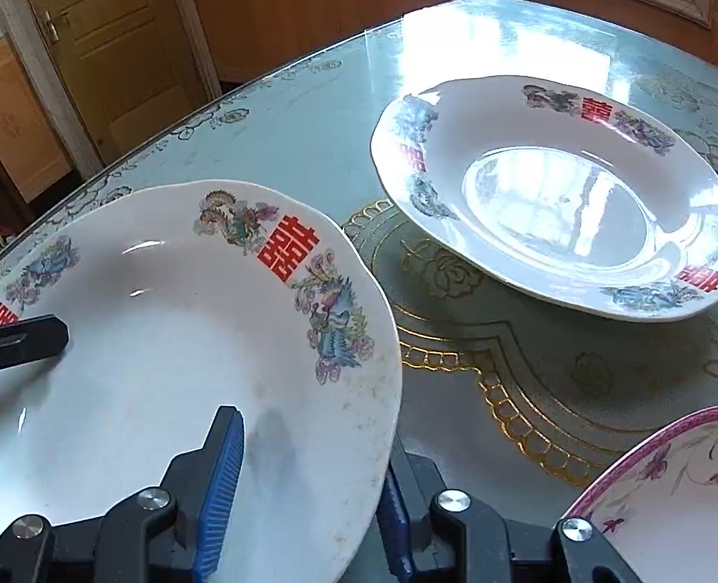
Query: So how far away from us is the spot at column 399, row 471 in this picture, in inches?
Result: 3.7 inches
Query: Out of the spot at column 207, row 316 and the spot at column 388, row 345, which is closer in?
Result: The spot at column 388, row 345
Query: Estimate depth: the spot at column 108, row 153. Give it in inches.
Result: 82.4 inches
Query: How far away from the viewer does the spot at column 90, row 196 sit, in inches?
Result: 10.9 inches
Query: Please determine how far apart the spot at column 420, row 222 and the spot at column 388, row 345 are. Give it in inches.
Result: 2.2 inches
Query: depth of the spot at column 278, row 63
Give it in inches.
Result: 76.5 inches
